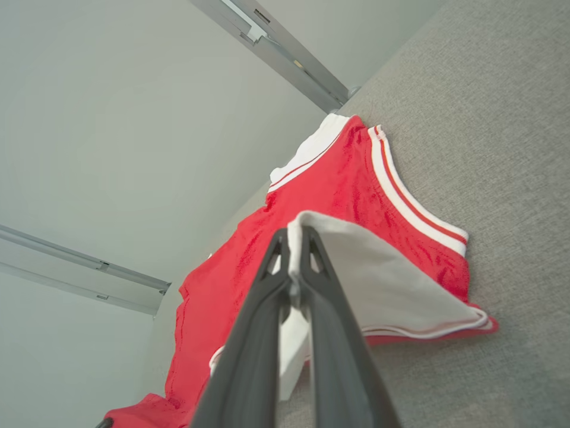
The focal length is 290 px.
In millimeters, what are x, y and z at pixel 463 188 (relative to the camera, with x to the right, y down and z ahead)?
(120, -17, 195)

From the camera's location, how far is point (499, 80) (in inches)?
8.34

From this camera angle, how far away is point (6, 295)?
823 mm

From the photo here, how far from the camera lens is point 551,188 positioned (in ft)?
0.509

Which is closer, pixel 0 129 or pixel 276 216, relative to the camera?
pixel 276 216

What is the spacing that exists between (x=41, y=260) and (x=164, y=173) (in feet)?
1.818

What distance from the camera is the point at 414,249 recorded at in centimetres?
19.7

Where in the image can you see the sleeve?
[374,280]

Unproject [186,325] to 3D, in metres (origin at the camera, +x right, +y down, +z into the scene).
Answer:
(-0.157, 0.177, 0.461)

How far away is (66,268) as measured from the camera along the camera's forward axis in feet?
3.197

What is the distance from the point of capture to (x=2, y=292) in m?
0.820

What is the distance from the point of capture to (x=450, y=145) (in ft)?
0.720

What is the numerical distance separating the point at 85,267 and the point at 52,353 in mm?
291

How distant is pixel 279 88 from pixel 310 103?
0.266 feet

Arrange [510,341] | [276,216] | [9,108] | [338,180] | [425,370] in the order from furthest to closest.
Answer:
1. [9,108]
2. [276,216]
3. [338,180]
4. [425,370]
5. [510,341]

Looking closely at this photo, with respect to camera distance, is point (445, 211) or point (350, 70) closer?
point (445, 211)

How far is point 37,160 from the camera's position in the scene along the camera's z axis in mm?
765

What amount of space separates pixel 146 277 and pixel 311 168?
1013 mm
